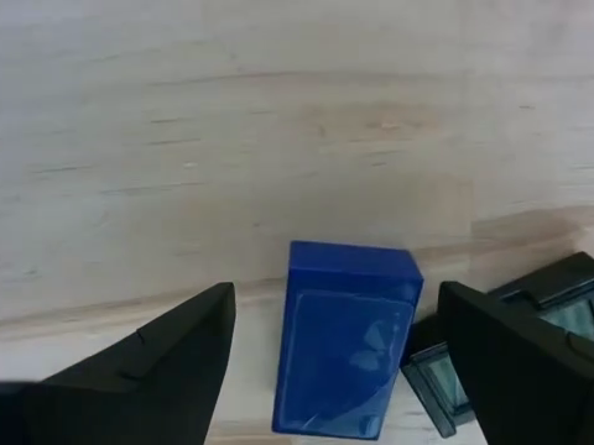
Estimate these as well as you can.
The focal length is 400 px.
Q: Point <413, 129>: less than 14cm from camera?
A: Yes
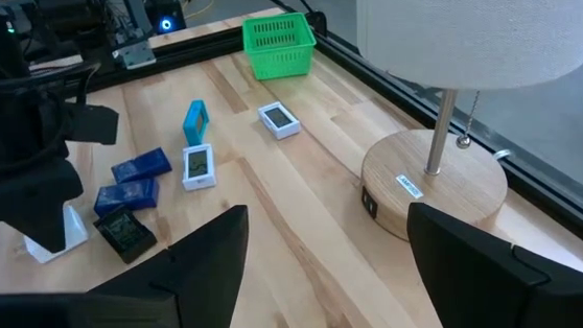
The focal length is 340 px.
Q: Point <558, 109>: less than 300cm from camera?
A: Yes
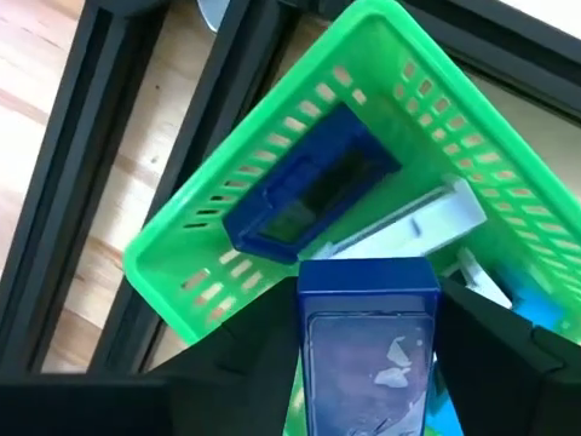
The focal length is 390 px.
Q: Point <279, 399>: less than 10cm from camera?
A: Yes
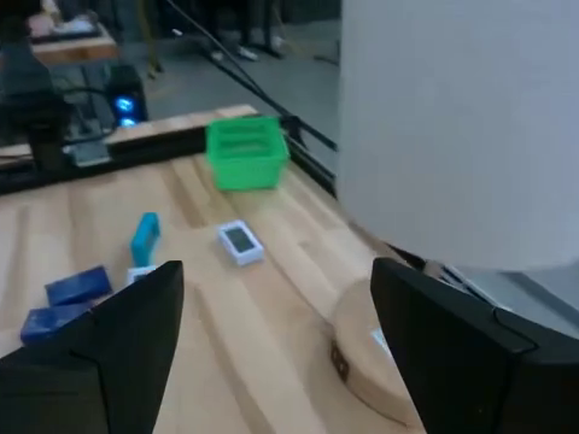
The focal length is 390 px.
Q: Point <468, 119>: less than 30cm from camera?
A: Yes
